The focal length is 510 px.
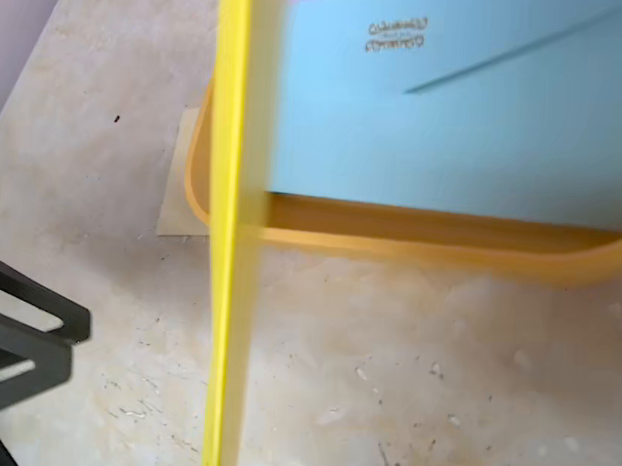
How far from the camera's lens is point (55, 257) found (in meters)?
0.449

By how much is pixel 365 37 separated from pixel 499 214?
11.0cm

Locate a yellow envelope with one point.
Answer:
[236, 102]

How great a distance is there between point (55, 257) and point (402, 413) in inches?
13.59

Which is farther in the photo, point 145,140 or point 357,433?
point 145,140

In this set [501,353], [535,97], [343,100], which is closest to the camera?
[535,97]

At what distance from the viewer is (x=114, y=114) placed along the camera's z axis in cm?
48.1

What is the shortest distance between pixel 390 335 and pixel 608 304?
0.324 ft

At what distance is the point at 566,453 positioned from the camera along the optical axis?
248 millimetres

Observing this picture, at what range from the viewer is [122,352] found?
374 mm

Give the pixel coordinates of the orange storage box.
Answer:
[442, 250]

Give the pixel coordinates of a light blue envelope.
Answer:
[481, 102]

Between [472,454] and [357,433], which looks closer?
[472,454]

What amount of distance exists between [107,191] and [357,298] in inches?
10.42

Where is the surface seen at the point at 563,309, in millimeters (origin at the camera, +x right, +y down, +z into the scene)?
(115, 33, 268)

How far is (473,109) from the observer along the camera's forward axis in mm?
264

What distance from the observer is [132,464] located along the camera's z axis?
0.337 m

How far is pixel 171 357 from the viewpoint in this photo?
1.155 feet

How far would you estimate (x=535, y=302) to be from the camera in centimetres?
27.4

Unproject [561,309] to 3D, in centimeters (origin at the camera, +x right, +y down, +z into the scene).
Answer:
(11.4, 3.3, 26.9)
